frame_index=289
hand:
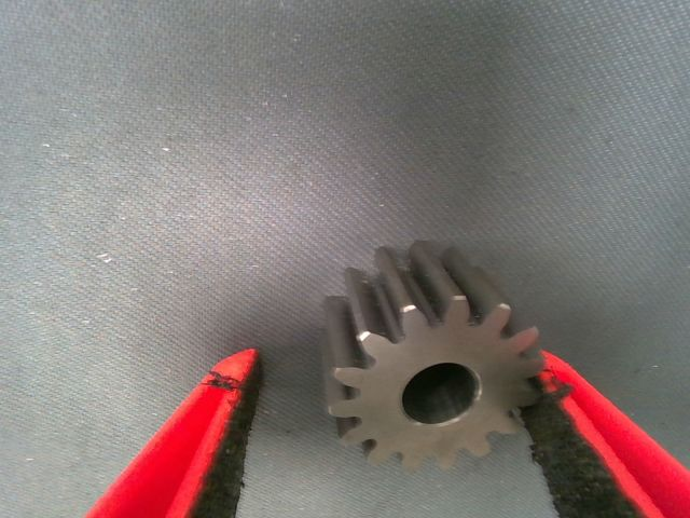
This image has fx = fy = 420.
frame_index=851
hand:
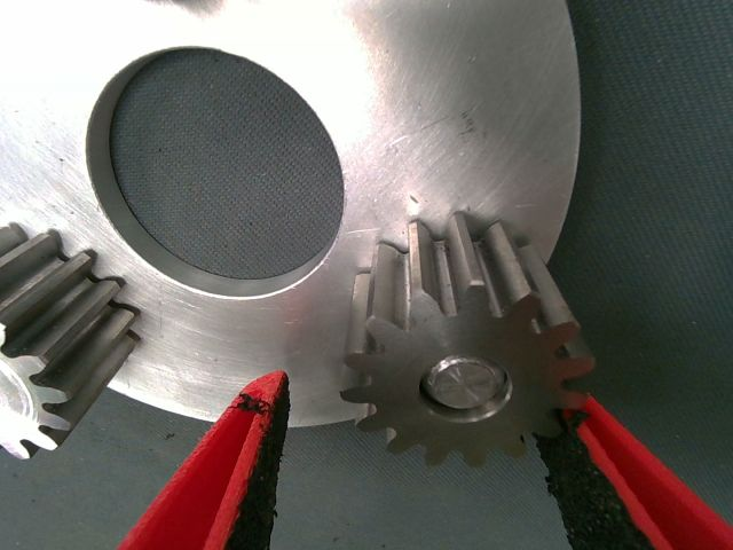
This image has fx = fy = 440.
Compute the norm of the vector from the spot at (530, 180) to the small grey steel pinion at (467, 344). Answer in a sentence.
A string stretched from the spot at (530, 180) to the small grey steel pinion at (467, 344) would measure 3.6 cm.
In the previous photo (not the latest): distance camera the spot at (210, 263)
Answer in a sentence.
From the look of it, the spot at (210, 263) is 9.2 cm from the camera.
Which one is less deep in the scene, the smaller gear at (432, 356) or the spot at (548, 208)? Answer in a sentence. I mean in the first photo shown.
Of the smaller gear at (432, 356) and the spot at (548, 208), the shallower in depth is the smaller gear at (432, 356).
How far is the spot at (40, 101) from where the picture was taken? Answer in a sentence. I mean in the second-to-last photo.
The picture puts the spot at (40, 101) at a depth of 7.6 cm.
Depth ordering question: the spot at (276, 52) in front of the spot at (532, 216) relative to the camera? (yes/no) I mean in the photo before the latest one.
yes
